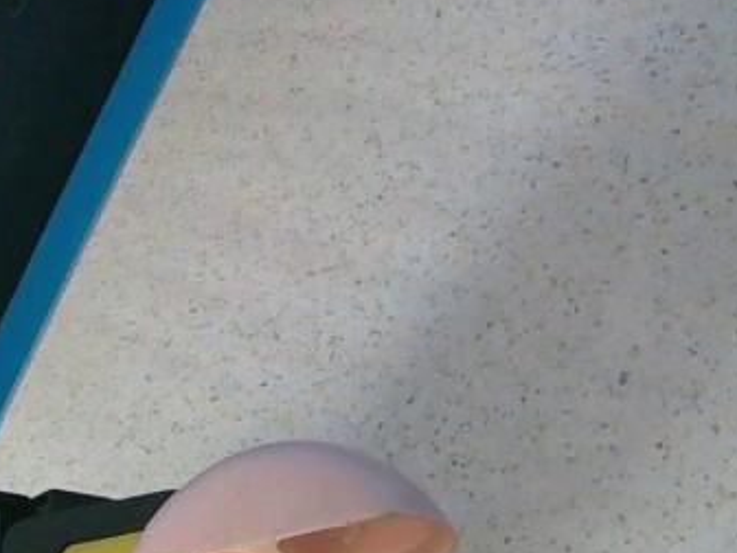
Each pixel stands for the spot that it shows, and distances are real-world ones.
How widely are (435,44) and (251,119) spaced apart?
132 millimetres

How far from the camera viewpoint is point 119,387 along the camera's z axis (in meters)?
0.517

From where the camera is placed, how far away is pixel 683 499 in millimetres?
318

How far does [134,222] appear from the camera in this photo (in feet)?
1.878

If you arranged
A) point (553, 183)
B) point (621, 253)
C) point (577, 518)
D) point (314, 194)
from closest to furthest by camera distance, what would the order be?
point (577, 518) → point (621, 253) → point (553, 183) → point (314, 194)

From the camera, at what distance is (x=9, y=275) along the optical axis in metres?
0.647

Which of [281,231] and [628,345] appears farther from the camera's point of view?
[281,231]

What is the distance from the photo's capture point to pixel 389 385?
0.406 metres

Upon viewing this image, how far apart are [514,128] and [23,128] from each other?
1.292 feet

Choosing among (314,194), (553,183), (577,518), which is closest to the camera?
(577,518)

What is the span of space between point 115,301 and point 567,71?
31.4cm

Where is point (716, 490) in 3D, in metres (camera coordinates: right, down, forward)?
(0.120, 0.075, 0.313)

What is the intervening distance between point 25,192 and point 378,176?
1.072 ft

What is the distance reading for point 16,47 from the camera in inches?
24.14

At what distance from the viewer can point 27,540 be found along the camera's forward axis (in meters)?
0.146

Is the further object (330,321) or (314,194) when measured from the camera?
(314,194)

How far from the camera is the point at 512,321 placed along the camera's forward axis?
38.2cm

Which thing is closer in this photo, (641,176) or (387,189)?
(641,176)

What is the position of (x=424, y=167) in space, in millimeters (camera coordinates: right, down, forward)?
(27, -55, 444)

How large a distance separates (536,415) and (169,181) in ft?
1.027

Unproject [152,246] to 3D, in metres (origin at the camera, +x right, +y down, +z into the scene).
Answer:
(-0.142, -0.019, 0.550)

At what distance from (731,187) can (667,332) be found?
62mm

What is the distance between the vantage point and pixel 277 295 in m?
0.469
